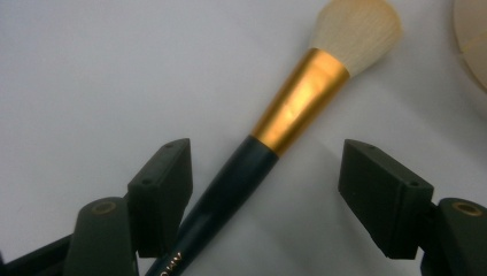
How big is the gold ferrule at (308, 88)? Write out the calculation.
Actual span ≈ 4.3 cm
Edge pixels: (265, 144), (333, 58)
Span in pixels = sqrt((333 - 265)^2 + (144 - 58)^2) = 110 px
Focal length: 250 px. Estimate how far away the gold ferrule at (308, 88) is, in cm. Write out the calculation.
Distance = focal length * actual span / span in pixels = 250 * 4.3 / 110 = 9.8 cm
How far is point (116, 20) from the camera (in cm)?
12.6
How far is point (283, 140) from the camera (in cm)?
9.7
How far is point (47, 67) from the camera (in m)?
0.125
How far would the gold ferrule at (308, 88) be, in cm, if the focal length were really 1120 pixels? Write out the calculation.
Distance = focal length * actual span / span in pixels = 1120 * 4.3 / 110 = 43.8 cm
